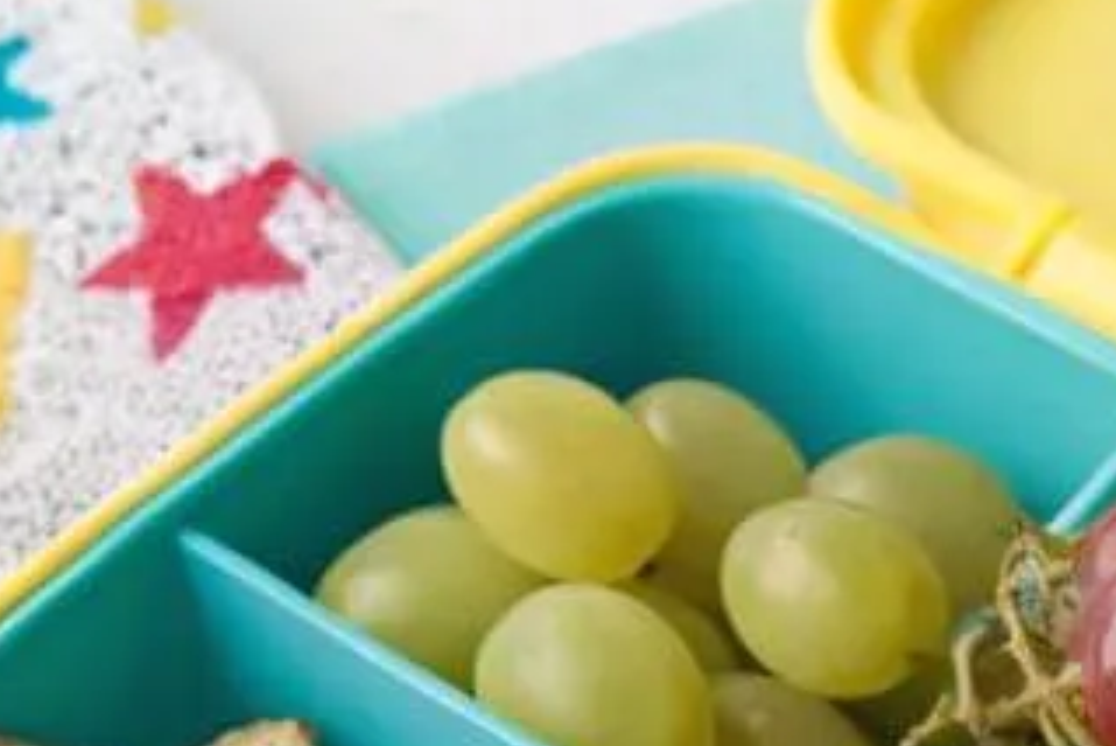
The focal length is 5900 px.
What would you say the width of the green grape at (558, 474) is?
=> I'd put it at 1.8 centimeters.
What's the camera's distance to the green grape at (558, 474)?
=> Estimated at 56.3 centimeters.
I want to know how far the grape cluster at (680, 583) is from the camera.
=> It's 58.6 centimeters away.
